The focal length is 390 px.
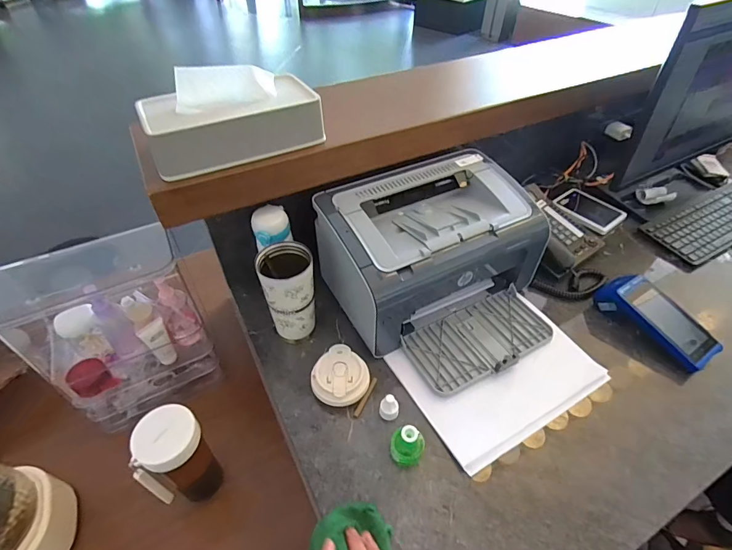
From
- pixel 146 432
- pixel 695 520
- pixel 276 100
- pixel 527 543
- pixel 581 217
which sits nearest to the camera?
pixel 527 543

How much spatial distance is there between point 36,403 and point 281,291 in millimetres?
582

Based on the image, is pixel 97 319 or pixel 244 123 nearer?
pixel 244 123

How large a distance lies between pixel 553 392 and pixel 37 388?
92.7 centimetres

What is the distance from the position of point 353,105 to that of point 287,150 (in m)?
0.319

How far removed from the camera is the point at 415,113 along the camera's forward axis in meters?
0.987

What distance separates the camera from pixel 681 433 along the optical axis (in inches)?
22.02

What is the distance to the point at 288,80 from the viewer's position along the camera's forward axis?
2.065 ft

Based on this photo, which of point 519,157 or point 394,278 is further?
point 519,157

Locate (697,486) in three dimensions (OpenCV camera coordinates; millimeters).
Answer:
(436, 278, 519)

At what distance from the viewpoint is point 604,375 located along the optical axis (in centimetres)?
62.2

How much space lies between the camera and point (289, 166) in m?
0.603

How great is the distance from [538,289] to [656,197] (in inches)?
16.63

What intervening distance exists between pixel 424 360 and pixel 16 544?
1.999ft

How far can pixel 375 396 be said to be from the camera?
0.604 metres

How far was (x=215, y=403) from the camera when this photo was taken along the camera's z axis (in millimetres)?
792

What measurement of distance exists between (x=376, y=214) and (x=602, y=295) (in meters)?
0.437

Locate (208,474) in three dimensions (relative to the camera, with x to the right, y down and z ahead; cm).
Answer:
(-25.2, 31.9, 63.1)

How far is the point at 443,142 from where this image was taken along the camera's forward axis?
733 millimetres

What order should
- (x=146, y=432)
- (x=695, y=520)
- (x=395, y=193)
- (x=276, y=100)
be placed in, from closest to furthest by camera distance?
(x=146, y=432) < (x=276, y=100) < (x=395, y=193) < (x=695, y=520)

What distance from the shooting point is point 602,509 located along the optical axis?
0.496 meters

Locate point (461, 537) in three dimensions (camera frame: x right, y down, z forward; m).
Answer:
(0.115, 0.319, 0.478)
